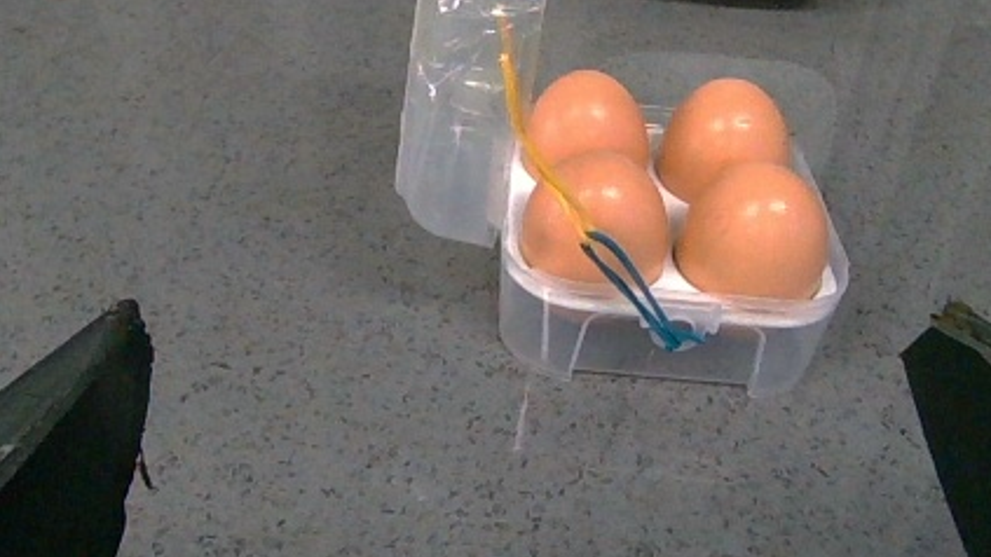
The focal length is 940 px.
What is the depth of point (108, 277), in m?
0.30
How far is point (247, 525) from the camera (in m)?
0.23
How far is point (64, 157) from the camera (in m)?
0.36
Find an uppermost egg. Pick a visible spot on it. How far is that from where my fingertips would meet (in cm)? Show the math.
Where the fingertips would meet: at (528, 337), depth ≈ 10.2 cm
Uppermost egg: at (725, 125), depth ≈ 28.9 cm
Ahead = object depth - fingertip depth = 28.9 - 10.2 = 18.7 cm
Right of the fingertips ≈ 7.7 cm
Down from the fingertips ≈ -2.6 cm
Total distance = sqrt(ahead^2 + right^2 + down^2) = sqrt(18.7^2 + 7.7^2 + (-2.6)^2) = 20.4 cm
